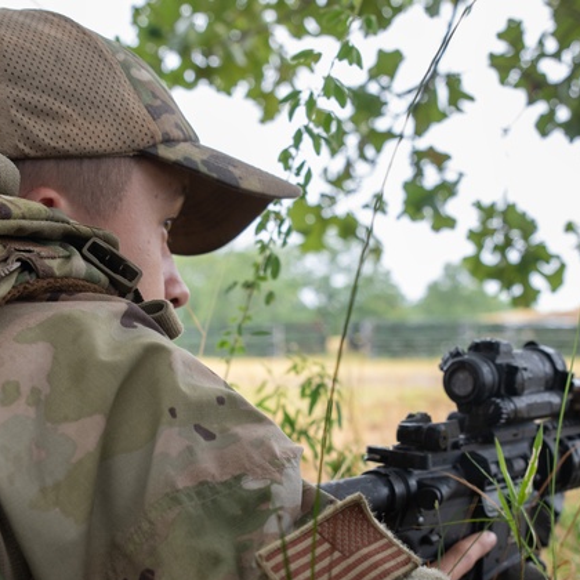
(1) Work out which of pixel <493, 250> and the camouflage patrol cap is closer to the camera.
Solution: The camouflage patrol cap.
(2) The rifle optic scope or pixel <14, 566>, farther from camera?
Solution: The rifle optic scope.
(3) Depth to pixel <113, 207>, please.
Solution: Around 972 mm.
